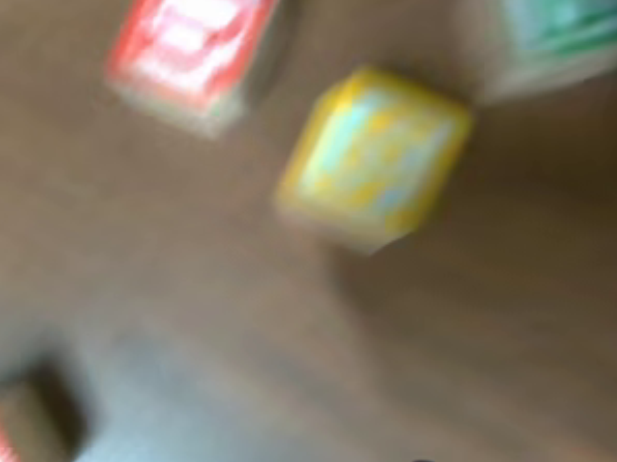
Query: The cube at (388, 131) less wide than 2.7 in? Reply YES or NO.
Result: YES
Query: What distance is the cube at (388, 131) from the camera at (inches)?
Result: 6.1 in
